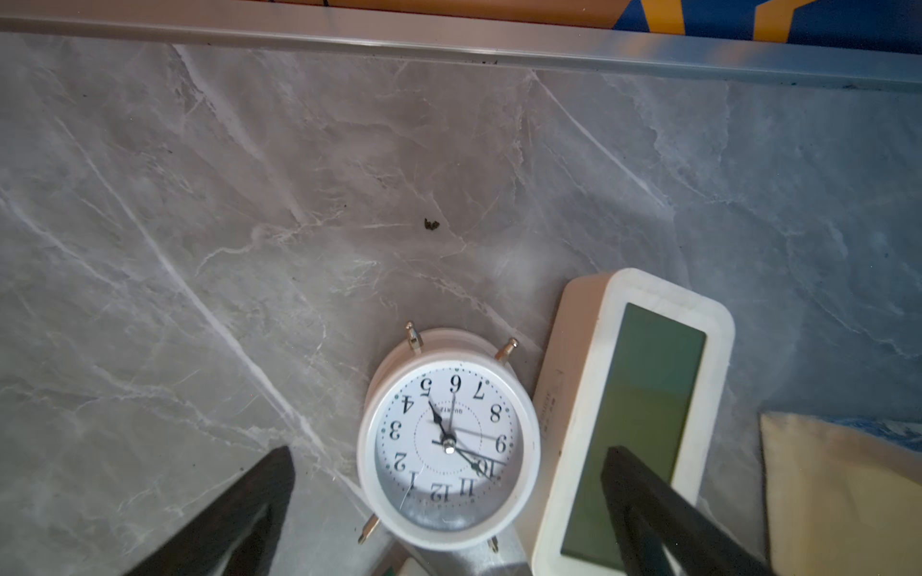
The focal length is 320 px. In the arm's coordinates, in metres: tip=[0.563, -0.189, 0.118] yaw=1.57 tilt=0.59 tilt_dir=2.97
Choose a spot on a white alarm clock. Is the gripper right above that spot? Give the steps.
White alarm clock: pixel (448, 439)
Going straight down, the gripper lands at: (439, 413)
Error right in the picture ≈ 0.004 m
Error up in the picture ≈ -0.011 m
Picture right, in the arm's axes = (cos(yaw), sin(yaw)) = (cos(1.57), sin(1.57)) = (0.001, 1.000)
Picture up, in the arm's axes = (-sin(yaw), cos(yaw)) = (-1.000, 0.001)
Move = error right · picture right + error up · picture up = 0.004 · (0.001, 1.000) + (-0.011) · (-1.000, 0.001) = (0.011, 0.004) m
Goal = tip + move = (0.563, -0.189) + (0.011, 0.004) = (0.574, -0.185) m
Length of the move = √(0.011² + 0.004²) = 0.012 m
Lined up (within 0.02 m)? 0.012 < 0.02, so yes
